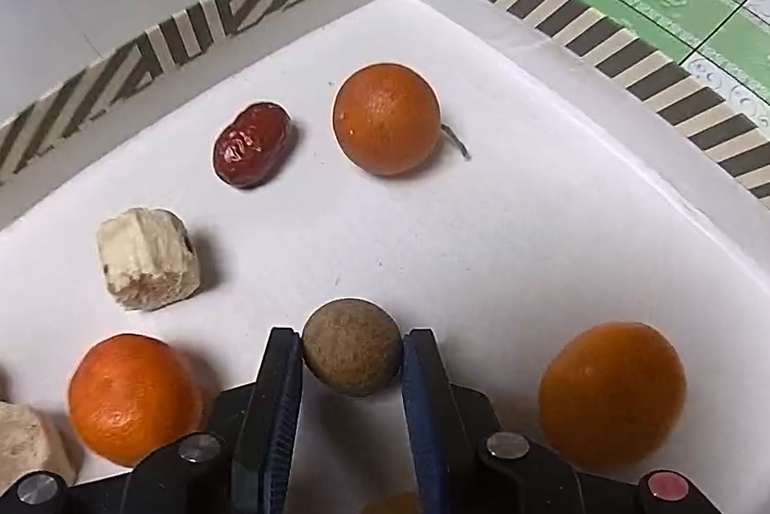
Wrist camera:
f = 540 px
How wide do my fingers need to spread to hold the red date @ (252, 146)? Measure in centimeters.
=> 1.9 cm.
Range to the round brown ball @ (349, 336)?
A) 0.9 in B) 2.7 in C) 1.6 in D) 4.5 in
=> D
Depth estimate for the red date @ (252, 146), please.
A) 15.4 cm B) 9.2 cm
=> A
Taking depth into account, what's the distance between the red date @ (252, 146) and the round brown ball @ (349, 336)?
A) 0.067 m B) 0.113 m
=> A
